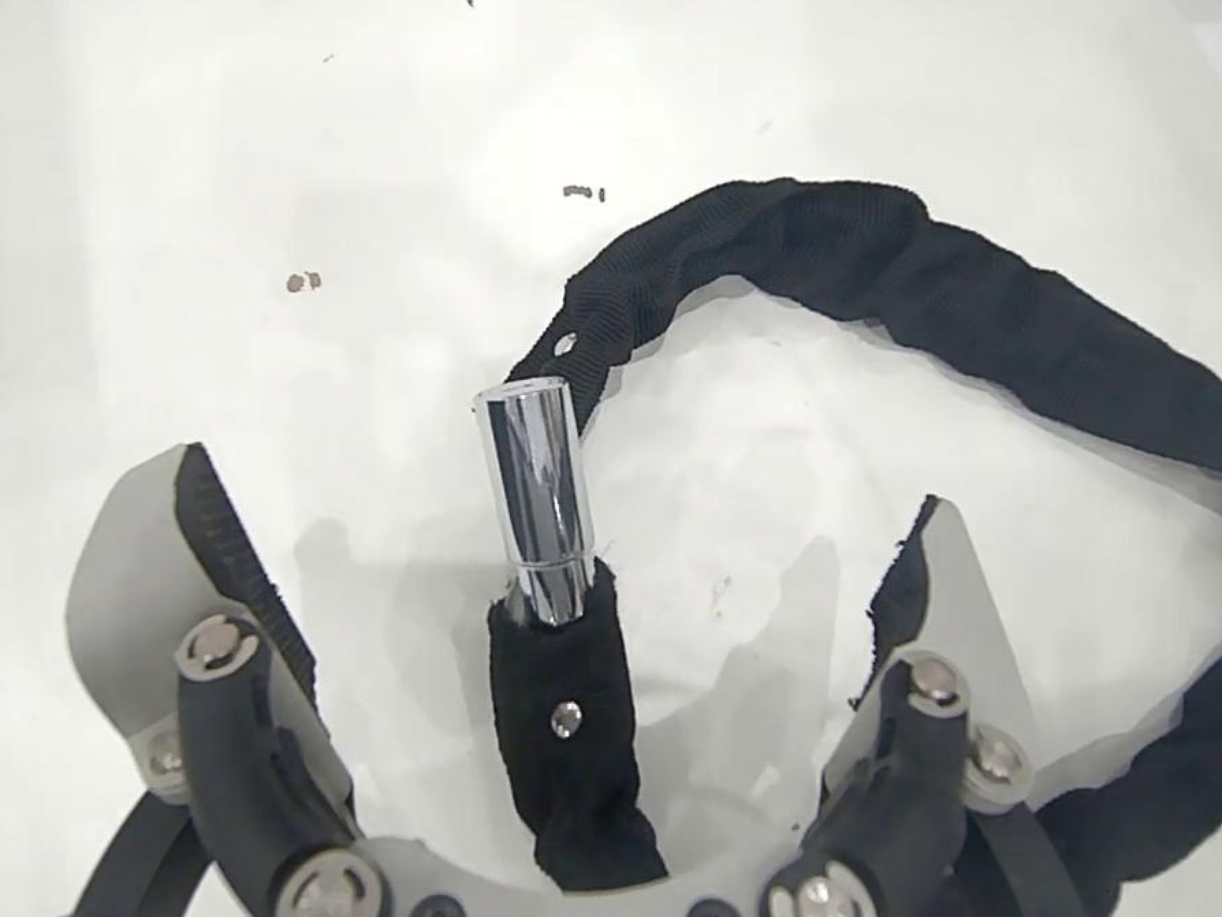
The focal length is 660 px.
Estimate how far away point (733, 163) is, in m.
0.182
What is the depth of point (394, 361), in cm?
16.9
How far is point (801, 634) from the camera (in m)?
0.150
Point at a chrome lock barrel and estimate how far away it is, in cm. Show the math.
Position in the image: (536, 483)
Edge pixels: (518, 381), (566, 621)
Size in the image = √((566 - 518)² + (621 - 381)²) = 245 px
Real size ≈ 4.3 cm
Depth = focal length × real size / size in the image = 660 × 4.3 / 245 = 11.6 cm
